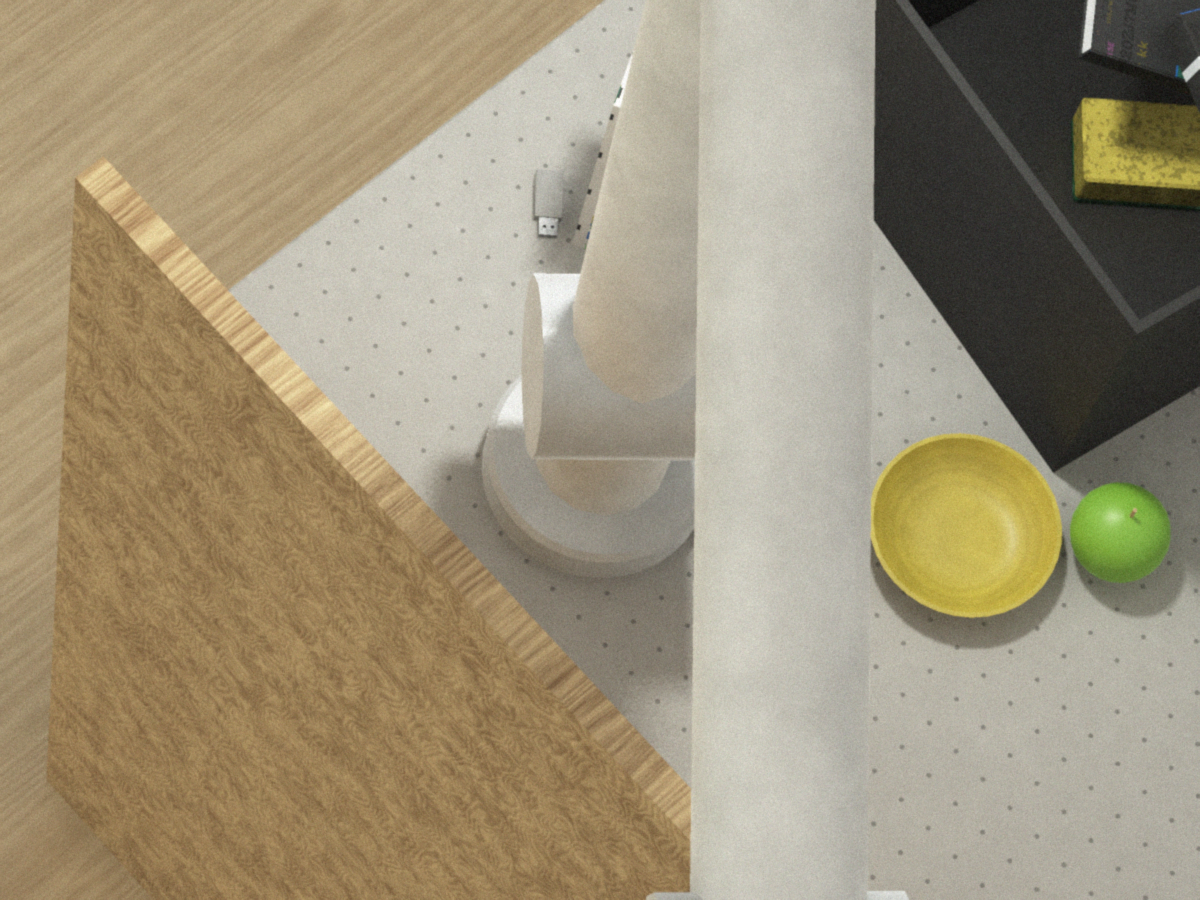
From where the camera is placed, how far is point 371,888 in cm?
290.7

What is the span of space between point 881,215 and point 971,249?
109 mm

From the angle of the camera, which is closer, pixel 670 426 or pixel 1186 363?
pixel 670 426

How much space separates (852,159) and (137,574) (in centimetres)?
93.3

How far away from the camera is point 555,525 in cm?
270.4

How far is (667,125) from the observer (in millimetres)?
2308

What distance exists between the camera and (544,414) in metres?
2.552

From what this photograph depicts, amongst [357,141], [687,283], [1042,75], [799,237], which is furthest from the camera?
[357,141]

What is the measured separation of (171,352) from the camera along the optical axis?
8.237 feet

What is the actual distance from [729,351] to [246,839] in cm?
112.3

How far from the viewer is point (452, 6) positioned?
373.9 cm

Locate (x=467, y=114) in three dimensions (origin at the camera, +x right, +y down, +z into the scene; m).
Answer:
(-0.084, -0.212, 2.838)

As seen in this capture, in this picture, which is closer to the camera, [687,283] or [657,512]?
[687,283]

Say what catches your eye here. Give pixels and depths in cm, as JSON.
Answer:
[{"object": "bowl", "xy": [965, 525], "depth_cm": 277.2}]

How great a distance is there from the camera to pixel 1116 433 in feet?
9.210

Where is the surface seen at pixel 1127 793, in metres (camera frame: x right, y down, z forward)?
(0.321, 0.209, 2.725)

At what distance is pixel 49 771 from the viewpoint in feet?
11.218

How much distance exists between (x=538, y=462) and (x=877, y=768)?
0.276 meters
